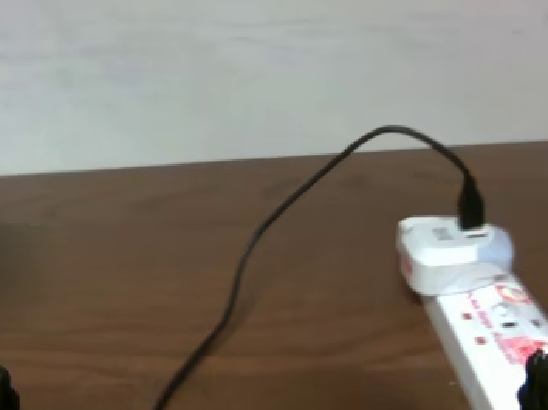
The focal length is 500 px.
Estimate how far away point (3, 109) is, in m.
0.583
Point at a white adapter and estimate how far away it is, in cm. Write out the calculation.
Location: (452, 259)
Edge pixels: (400, 256), (513, 256)
Size in pixels = 513 − 400 = 113 px
True size ≈ 7.1 cm
Depth = focal length × true size / size in pixels = 500 × 7.1 / 113 = 31.4 cm
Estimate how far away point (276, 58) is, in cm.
55.7
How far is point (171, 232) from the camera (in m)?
0.482
